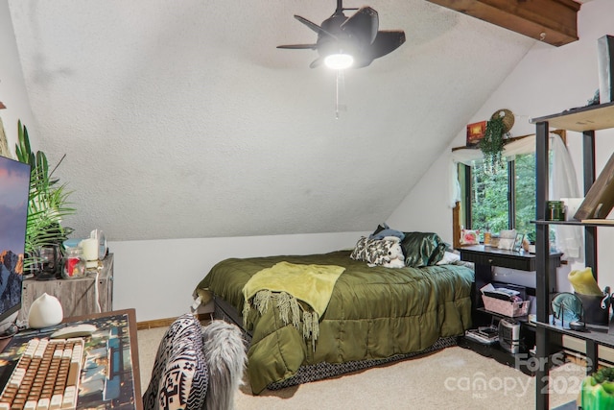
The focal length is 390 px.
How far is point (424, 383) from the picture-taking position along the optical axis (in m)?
2.79

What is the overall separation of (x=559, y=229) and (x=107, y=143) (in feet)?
12.4

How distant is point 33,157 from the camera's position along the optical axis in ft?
8.00

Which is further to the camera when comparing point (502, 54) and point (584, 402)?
point (502, 54)

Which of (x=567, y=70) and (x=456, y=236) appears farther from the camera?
(x=456, y=236)

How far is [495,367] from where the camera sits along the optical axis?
3.07 meters

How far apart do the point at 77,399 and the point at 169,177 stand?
9.69ft

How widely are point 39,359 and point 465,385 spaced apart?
263 centimetres

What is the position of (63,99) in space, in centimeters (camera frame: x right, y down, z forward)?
(-172, -75, 276)

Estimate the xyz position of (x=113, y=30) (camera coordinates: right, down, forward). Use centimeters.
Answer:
(-121, -109, 244)

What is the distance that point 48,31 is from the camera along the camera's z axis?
2348 mm

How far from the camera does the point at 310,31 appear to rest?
2.81 m

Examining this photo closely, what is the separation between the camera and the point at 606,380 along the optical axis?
1274mm

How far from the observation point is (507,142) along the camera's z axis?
3.78 metres

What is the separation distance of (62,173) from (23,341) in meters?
2.42

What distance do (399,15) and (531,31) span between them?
1.11 metres

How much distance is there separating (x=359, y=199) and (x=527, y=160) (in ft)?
6.08

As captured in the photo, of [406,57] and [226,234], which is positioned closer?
[406,57]

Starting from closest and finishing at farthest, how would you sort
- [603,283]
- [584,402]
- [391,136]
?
[584,402] < [603,283] < [391,136]

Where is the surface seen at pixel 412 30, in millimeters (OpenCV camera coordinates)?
(802, -1334, 2980)

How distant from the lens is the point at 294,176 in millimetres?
4121

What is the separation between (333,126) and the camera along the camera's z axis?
3.71 m

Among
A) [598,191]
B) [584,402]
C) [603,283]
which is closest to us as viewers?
[584,402]
